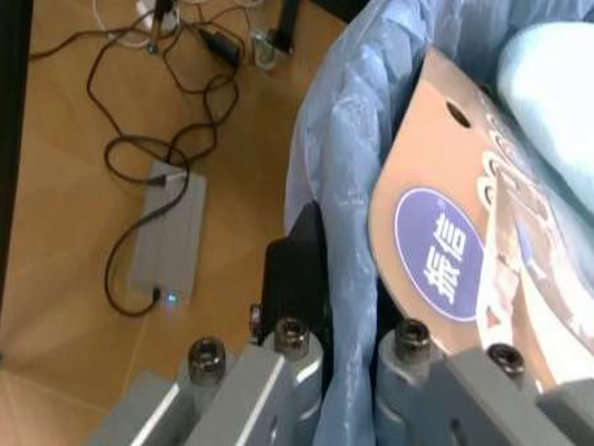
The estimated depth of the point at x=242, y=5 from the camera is 1477 millimeters.
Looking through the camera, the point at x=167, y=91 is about 1171 millimeters away.
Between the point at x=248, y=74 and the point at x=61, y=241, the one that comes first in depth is the point at x=61, y=241.
